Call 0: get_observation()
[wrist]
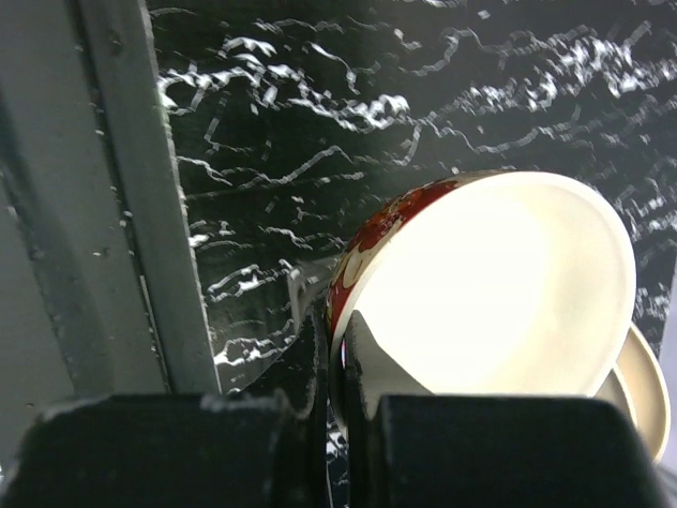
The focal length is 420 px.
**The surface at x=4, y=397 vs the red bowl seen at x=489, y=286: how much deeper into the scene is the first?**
My estimate is 11.4cm.

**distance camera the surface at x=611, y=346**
About 15.6cm from the camera.

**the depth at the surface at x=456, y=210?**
About 15.9cm from the camera.

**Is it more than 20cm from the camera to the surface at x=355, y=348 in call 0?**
No

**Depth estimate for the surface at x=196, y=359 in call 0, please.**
About 35.0cm from the camera.

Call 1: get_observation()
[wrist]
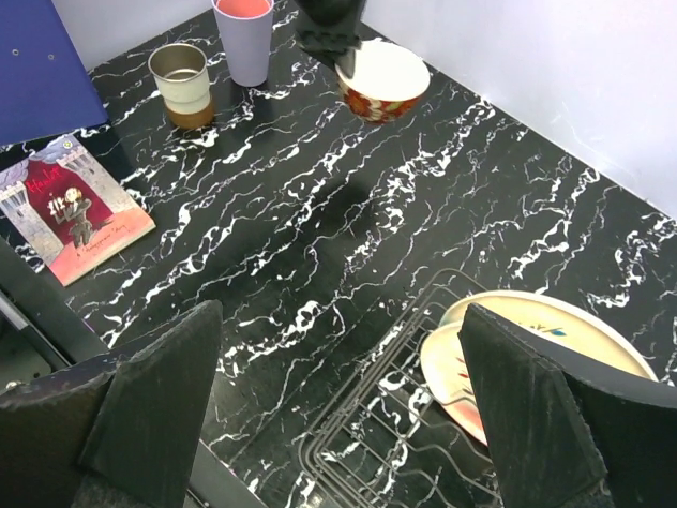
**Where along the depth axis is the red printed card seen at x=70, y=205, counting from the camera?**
It's about 54.8cm away.

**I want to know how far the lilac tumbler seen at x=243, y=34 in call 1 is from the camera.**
About 60.4cm from the camera.

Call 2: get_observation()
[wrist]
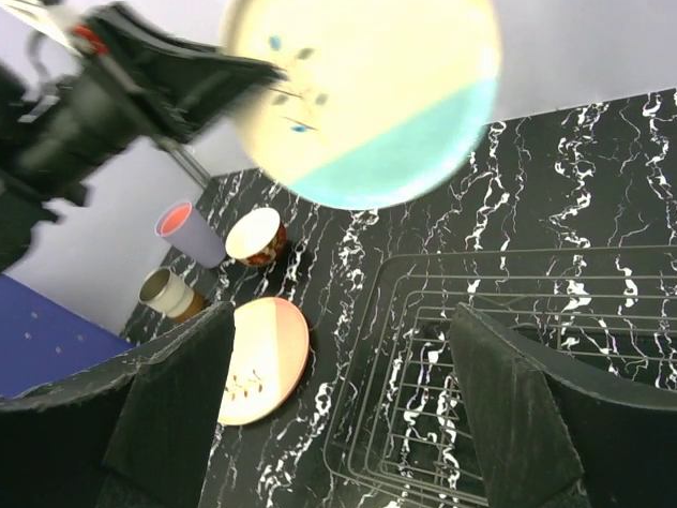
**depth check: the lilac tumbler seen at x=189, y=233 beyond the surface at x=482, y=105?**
Yes

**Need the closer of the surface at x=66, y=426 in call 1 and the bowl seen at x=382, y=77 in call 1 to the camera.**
the surface at x=66, y=426 in call 1

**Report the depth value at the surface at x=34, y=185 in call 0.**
The surface at x=34, y=185 in call 0 sits about 26.9cm away.

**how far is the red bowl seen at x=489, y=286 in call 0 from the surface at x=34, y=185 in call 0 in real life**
They're about 28.1cm apart.

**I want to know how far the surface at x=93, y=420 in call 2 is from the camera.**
Estimated at 6.7cm.

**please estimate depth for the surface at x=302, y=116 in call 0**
Looks like 33.5cm.

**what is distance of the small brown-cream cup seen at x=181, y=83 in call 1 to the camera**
The camera is 56.8cm from the small brown-cream cup seen at x=181, y=83 in call 1.

